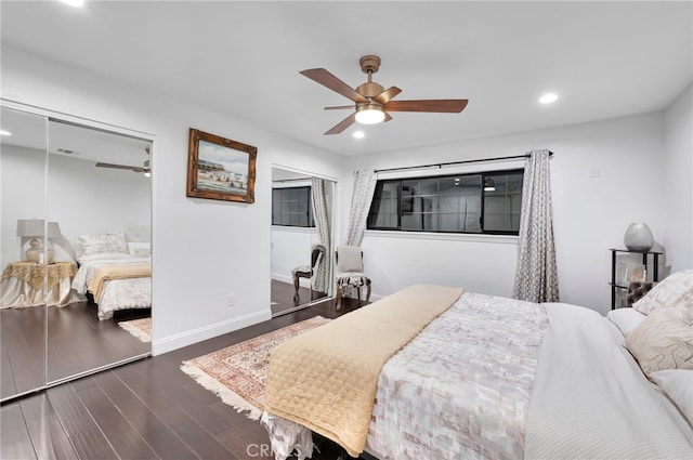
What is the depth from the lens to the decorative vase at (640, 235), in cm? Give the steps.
Edges: (623, 237), (653, 237)
Real size across the line of sight ~ 29.6 cm
Apparent size = 653 - 623 = 30 px
Focal length ~ 290 px
Depth = focal length * real size / apparent size = 290 * 29.6 / 30 = 286.1 cm
